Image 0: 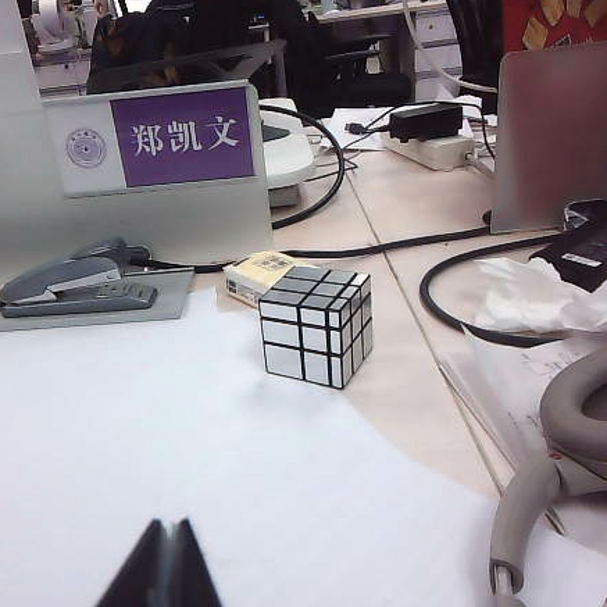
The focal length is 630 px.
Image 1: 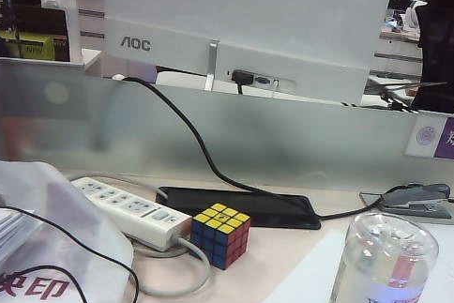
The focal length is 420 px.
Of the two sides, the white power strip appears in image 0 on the right.
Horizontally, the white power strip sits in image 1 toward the left.
